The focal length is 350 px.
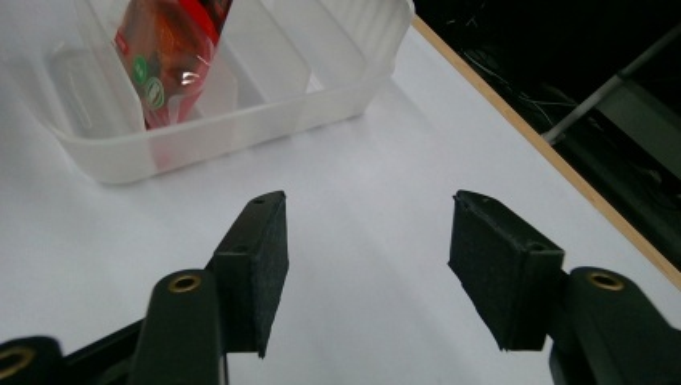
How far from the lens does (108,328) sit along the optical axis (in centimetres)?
16.9

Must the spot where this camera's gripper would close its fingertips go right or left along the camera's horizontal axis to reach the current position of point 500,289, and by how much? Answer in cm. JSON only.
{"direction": "right", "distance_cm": 2.7}

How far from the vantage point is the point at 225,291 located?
0.070 metres

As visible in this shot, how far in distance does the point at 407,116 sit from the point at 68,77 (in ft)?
0.867

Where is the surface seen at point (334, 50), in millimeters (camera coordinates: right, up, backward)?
(-4, 111, -272)

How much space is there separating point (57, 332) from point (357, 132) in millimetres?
230

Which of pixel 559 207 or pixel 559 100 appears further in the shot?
pixel 559 100

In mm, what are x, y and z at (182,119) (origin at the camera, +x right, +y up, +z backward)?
(-95, 44, -211)

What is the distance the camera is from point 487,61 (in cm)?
184.5

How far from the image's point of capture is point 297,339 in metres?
0.193

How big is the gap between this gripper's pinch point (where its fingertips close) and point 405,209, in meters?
0.160

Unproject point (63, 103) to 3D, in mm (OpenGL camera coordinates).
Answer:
(-179, 58, -225)

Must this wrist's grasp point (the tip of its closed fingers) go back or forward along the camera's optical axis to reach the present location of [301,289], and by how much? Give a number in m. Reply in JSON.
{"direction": "forward", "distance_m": 0.097}

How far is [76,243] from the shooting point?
18.4cm

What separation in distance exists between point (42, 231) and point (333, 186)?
0.560ft

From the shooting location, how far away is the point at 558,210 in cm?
32.4

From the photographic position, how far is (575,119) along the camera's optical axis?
1.441m

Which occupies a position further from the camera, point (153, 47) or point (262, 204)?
point (153, 47)

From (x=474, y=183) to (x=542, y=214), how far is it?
7.0 cm

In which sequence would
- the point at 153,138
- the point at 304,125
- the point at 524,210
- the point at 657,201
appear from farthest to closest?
1. the point at 657,201
2. the point at 524,210
3. the point at 304,125
4. the point at 153,138

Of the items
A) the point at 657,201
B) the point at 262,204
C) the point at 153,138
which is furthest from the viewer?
the point at 657,201

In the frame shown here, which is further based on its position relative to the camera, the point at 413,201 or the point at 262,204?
the point at 413,201

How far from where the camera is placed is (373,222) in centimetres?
25.1

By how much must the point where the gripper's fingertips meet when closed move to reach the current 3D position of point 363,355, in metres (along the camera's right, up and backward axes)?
(0.005, -0.087, -0.087)

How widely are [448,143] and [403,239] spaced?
4.81 inches

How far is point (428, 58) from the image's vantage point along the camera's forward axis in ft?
1.294

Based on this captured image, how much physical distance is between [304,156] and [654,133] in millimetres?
1647
